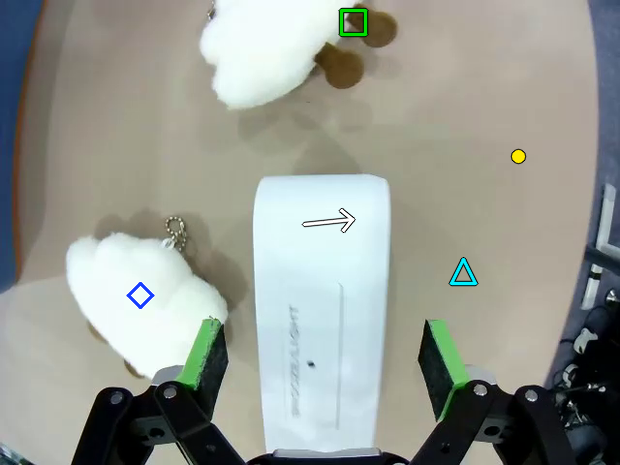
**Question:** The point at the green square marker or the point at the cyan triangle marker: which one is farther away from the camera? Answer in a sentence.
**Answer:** I'd go with the point at the cyan triangle marker.

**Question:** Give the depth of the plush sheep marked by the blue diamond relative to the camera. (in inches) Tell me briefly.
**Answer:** 6.4 inches.

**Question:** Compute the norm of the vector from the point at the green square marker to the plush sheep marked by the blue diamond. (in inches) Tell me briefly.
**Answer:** Around 6.7 inches, point to point.

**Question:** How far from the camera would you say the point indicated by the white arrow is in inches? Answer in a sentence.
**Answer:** That's 4.6 inches.

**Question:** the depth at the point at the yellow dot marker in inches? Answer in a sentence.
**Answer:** The point at the yellow dot marker sits about 6.9 inches away.

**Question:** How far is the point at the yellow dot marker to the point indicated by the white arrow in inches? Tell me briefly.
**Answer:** About 5.0 inches.

